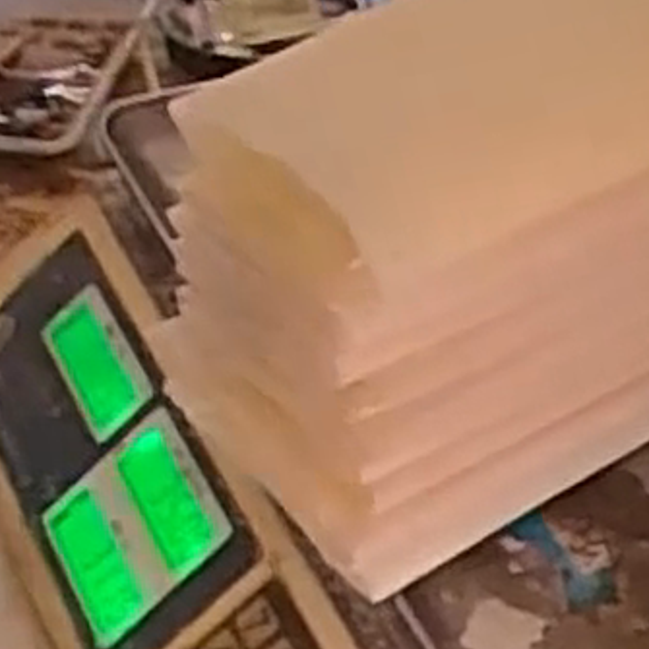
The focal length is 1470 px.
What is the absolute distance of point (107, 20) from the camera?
38.02 inches

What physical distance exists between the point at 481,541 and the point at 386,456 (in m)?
0.054

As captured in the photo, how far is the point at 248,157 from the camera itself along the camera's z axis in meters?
0.422

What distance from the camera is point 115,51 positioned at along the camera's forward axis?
93.2cm

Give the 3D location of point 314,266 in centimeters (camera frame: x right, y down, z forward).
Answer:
(-0.2, -1.6, 40.4)

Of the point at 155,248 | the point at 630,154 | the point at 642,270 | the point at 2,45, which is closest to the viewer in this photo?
the point at 630,154

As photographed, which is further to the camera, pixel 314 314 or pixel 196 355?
pixel 196 355

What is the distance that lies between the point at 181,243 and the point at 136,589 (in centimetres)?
12.2

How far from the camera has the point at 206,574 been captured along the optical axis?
1.646ft

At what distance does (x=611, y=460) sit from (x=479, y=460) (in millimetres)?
60

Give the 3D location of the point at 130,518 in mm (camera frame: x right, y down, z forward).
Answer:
(-68, 69, 527)

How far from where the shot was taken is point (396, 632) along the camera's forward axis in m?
0.458

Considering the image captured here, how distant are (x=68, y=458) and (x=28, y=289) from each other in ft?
0.265

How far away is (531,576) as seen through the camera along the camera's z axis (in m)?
0.455

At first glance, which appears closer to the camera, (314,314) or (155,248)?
(314,314)

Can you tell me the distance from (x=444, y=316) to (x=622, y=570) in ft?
0.372

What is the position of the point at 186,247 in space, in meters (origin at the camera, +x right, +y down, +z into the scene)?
(-0.044, -0.025, 0.484)

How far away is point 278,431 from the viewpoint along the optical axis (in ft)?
1.427

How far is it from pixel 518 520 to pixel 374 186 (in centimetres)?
13.2

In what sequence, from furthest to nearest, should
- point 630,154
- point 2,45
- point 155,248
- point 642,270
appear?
1. point 2,45
2. point 155,248
3. point 642,270
4. point 630,154

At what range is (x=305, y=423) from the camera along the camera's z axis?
1.391 feet

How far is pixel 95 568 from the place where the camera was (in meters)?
0.531
